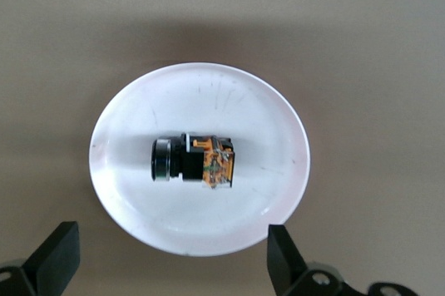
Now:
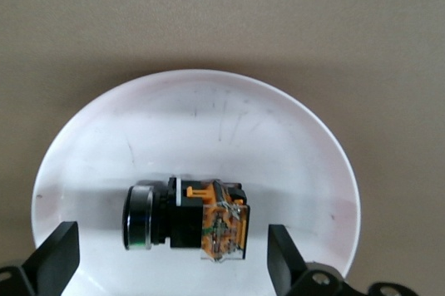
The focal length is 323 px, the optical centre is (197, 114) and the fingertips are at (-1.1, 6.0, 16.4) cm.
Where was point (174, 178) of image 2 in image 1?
[184, 134]
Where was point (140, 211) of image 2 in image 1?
[163, 156]
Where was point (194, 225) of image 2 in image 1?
[198, 165]
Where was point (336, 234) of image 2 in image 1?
[295, 173]
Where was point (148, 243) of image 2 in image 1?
[168, 176]
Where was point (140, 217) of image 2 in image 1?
[162, 159]
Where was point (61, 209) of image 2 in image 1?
[107, 155]
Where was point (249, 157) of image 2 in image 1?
[235, 120]
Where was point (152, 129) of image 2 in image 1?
[169, 100]
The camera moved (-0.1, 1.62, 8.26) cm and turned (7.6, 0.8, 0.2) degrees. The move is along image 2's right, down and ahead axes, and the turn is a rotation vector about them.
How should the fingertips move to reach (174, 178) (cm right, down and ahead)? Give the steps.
Same point in image 1: (184, 134)
Lens distortion: small
Corrected for the turn = (184, 134) rotated by (-7.6, -0.8, -0.2) degrees = (179, 178)
Parallax in x = 179 - 174 = 5 px, too small to triangulate
Depth ~ 18.8 cm
Right of the camera = (x - centre x) * depth / focal length = (174 - 197) * 18.8 / 323 = -1.3 cm
Down from the camera = (y - centre y) * depth / focal length = (178 - 114) * 18.8 / 323 = 3.7 cm
Offset = (right, down, depth) - fingertips = (-1.3, 3.7, 18.8) - (-1.1, 6.0, 16.4) = (-0.2, -2.3, 2.4) cm
Is that point where the fingertips would close? no
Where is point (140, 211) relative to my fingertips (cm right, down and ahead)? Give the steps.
Same point in image 1: (163, 156)
Lens distortion: small
Corrected for the turn = (163, 156) rotated by (-7.6, -0.8, -0.2) degrees = (158, 201)
Parallax in x = 158 - 140 = 18 px
Pixels from centre = 158 - 197 = -39 px
Depth = (focal length * move right - pixels from centre * move ahead) / parallax = (323 * (-0.1) - (-39) * 8.26) / 18 = (-32.3 - (-322.14)) / 18 = 289.84 / 18 = 16.1 cm
Right of the camera = (x - centre x) * depth / focal length = (140 - 197) * 16.1 / 323 = -2.8 cm
Down from the camera = (y - centre y) * depth / focal length = (211 - 114) * 16.1 / 323 = 4.8 cm
Offset = (right, down, depth) - fingertips = (-2.8, 4.8, 16.1) - (-1.1, 6.0, 16.4) = (-1.7, -1.2, -0.3) cm
Is that point where the fingertips would close? maybe
